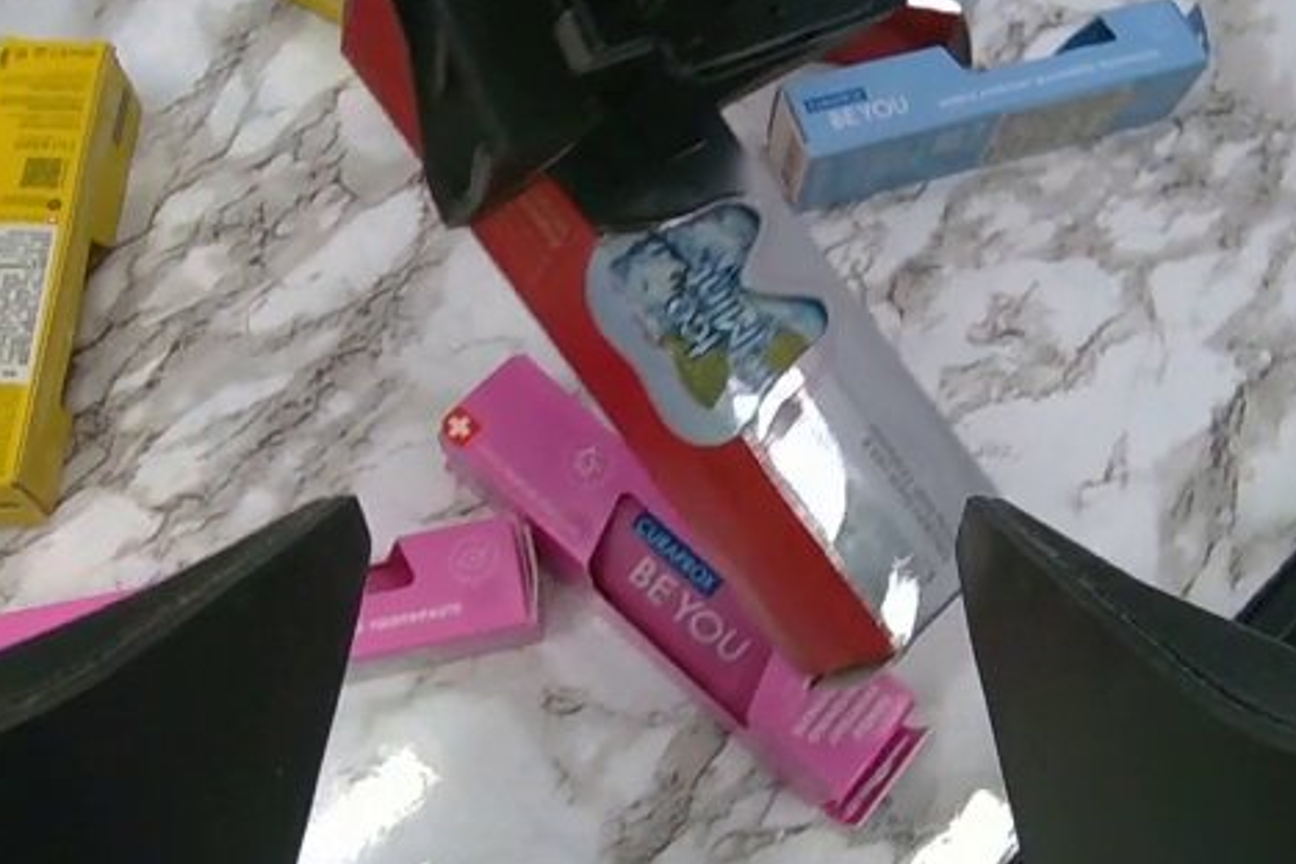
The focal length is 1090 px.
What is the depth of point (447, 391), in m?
0.366
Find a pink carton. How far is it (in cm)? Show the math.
Pixel: (522, 441)
Edges: (467, 402), (893, 776)
Apparent span = √((893 − 467)² + (776 − 402)²) = 567 px
Physical span ≈ 16.5 cm
Distance = focal length × physical span / apparent span = 1090 × 16.5 / 567 = 31.7 cm
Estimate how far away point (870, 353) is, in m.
0.238
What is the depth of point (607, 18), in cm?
17.0
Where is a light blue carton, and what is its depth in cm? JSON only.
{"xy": [873, 128], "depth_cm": 37.3}
